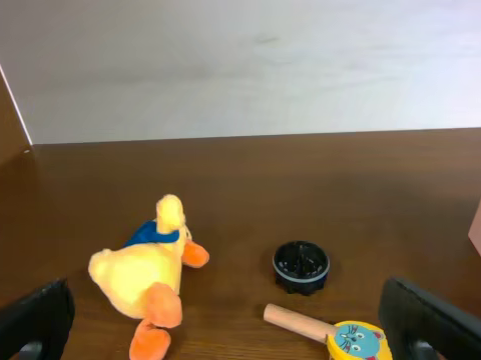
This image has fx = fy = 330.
I want to touch the wooden handle at (298, 322). How should I move, in my own frame (mm)?
=> 56 millimeters right, 146 millimeters down, 114 millimeters forward
How far should I advance the hand so its fingertips are level with the yellow plush duck at (147, 275) (mm)?
=> 135 millimeters
Relative to the gripper, how far over to the left or right is the black round cap at (301, 267) (mm)?
=> 67 millimeters right
What lateral offset separates the yellow plush duck at (147, 275) from the gripper's fingertips (mm)?
=> 67 millimeters left
remaining TCP advance to the black round cap at (301, 267) (mm)?
=> 165 millimeters
